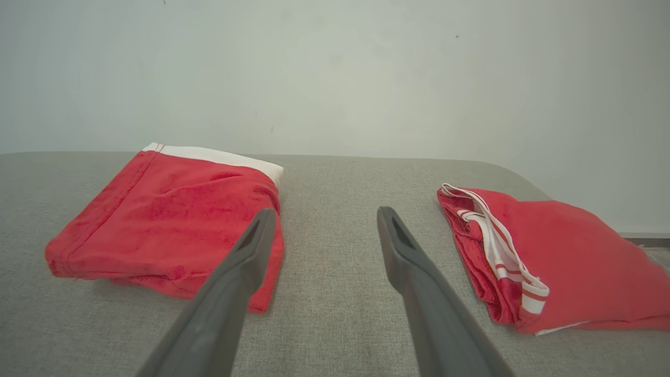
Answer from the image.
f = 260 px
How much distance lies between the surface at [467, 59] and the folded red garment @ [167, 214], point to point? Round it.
62 cm
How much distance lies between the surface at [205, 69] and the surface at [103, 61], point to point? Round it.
22 cm
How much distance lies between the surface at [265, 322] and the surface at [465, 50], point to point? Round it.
62 cm
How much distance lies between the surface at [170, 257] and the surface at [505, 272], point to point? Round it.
26 cm
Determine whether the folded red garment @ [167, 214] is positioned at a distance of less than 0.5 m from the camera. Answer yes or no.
Yes
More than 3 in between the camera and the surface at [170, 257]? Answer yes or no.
Yes
